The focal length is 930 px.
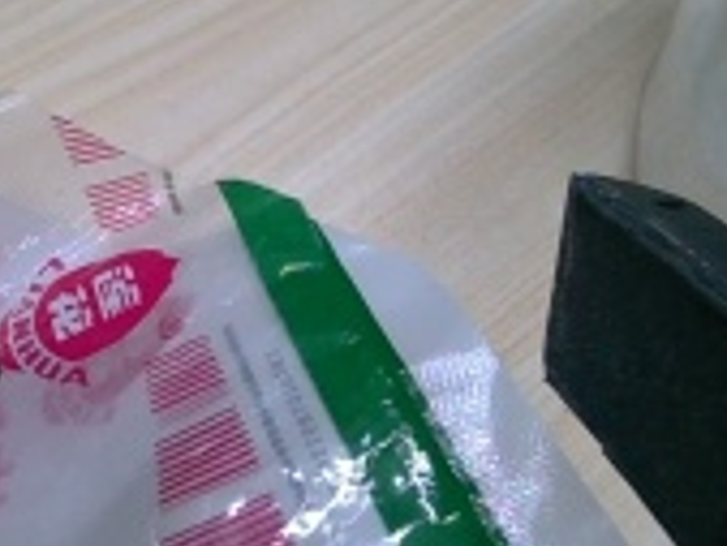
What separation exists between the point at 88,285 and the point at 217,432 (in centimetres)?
3.4

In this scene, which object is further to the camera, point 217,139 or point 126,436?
point 217,139

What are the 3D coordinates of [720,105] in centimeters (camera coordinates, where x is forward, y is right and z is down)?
(17.1, 6.0, -2.9)

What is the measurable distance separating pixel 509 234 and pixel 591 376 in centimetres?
9.5

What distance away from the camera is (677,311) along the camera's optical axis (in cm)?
9.1

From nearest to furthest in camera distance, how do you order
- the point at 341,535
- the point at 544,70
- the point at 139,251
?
the point at 341,535, the point at 139,251, the point at 544,70

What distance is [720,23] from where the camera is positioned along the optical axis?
17.3cm

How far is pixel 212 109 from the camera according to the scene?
0.21 meters

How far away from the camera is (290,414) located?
0.12 m

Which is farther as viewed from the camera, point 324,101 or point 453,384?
point 324,101

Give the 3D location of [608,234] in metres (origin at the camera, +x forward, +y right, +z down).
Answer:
(0.100, 0.024, -0.004)

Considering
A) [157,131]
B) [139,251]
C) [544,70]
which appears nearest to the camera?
[139,251]

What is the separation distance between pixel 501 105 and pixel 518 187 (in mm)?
24

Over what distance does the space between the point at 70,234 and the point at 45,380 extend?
25 mm

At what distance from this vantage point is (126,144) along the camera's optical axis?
0.656ft

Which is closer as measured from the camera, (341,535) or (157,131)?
(341,535)

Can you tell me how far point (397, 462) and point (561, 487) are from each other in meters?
0.02

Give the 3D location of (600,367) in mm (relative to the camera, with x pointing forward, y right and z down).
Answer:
(104, 24, 10)

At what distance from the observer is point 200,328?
5.06 inches

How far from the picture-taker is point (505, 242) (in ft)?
0.65

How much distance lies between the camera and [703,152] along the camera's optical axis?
0.17 meters

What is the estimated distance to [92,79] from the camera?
20.9 centimetres

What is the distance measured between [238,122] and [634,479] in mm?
129
